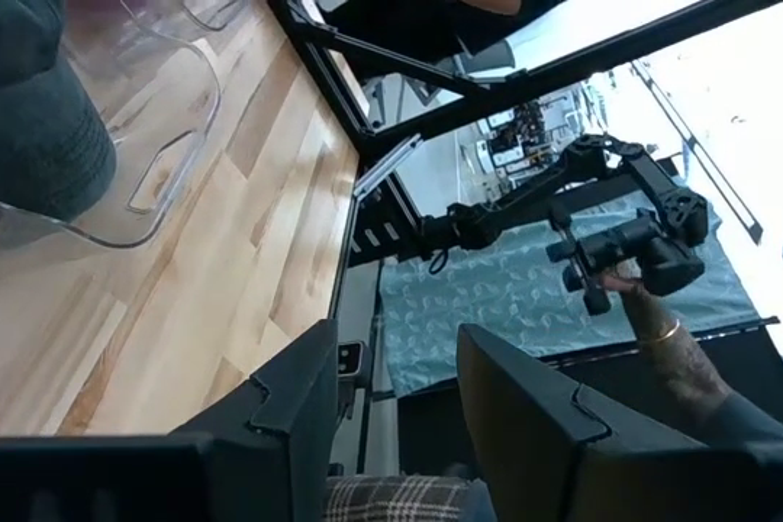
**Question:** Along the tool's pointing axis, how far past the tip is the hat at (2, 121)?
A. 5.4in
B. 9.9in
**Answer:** A

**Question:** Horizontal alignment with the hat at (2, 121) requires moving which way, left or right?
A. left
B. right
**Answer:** A

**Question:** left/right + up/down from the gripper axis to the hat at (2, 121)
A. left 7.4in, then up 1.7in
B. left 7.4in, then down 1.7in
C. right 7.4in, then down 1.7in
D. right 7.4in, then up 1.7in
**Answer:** A

